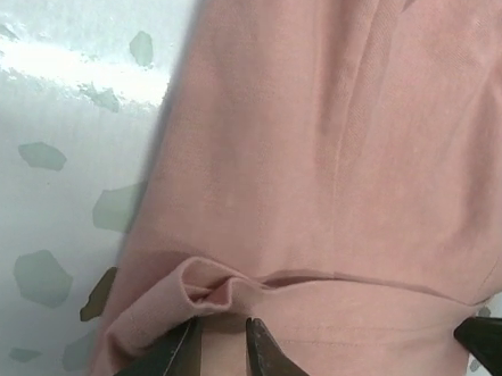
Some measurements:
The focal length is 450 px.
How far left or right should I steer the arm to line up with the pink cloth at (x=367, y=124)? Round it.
6 cm to the right.
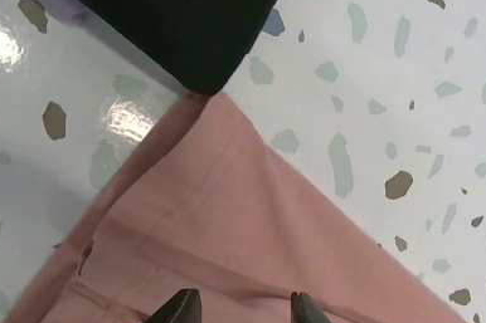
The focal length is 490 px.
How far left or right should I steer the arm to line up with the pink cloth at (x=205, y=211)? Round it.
2 cm to the left.
